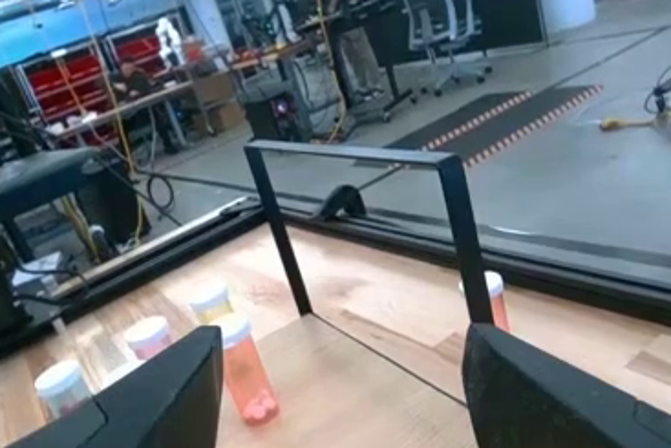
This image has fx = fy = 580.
If the white cap located at (61, 375) were slid straight toward the small red-filled bottle located at (244, 375), would it move right or left across the image?
(A) right
(B) left
A
To keep a tool well away from the white cap located at (61, 375), on which side of the small red-filled bottle located at (244, 375) should it wait, left or right in the image?
(A) right
(B) left
A
